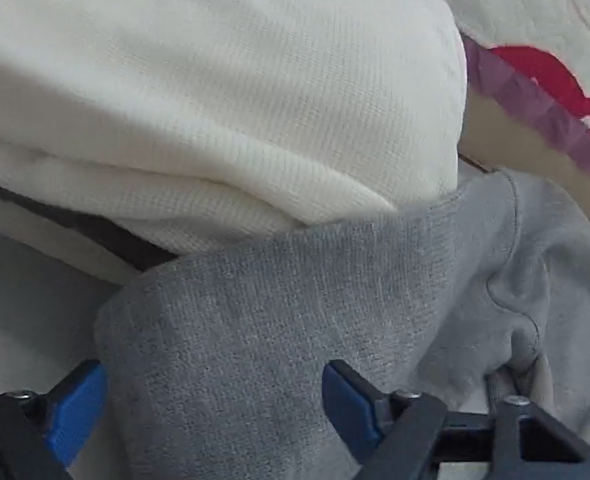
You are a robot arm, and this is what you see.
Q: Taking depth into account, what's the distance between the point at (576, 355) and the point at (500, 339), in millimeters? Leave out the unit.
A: 133
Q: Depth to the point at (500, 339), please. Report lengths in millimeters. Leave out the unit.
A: 358
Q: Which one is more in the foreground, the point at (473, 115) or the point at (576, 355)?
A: point at (576, 355)
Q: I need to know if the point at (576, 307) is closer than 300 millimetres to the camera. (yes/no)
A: no
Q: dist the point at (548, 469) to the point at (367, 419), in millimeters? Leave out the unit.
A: 45
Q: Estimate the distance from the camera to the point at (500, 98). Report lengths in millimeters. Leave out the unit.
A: 530
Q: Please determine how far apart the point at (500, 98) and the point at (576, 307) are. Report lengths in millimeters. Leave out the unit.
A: 245
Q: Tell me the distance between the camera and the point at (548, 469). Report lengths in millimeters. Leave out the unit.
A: 70
